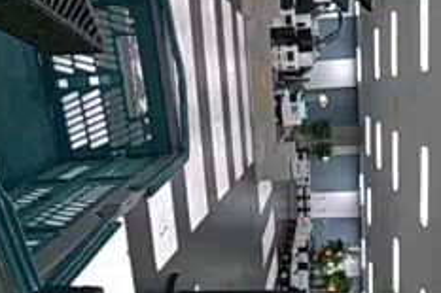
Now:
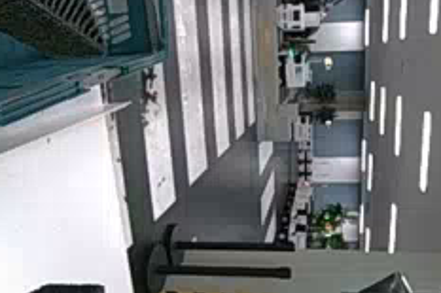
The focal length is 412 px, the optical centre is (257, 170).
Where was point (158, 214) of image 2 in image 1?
[160, 265]
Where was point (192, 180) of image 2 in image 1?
[193, 226]
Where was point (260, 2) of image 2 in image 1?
[255, 47]
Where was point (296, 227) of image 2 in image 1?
[298, 265]
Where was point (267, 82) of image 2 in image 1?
[265, 124]
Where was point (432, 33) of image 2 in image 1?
[424, 70]
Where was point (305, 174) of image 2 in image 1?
[304, 210]
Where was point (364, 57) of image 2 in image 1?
[357, 93]
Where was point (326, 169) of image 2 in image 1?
[325, 204]
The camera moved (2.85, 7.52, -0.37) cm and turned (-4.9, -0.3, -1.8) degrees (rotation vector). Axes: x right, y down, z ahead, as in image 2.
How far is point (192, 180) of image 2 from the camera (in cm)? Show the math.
Same point in image 1: (193, 226)
Lens distortion: small
Corrected for the turn = (193, 226) rotated by (4.9, 0.3, 1.8) degrees = (195, 188)
Parallax in y = 188 - 180 = 8 px, too small to triangulate
Depth ≈ 343.4 cm
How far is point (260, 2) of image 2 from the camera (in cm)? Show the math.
Same point in image 1: (255, 47)
Lens distortion: small
Corrected for the turn = (255, 47) rotated by (4.9, 0.3, 1.8) degrees = (262, 8)
Parallax in y = 8 - 2 = 6 px, too small to triangulate
Depth ≈ 680.9 cm
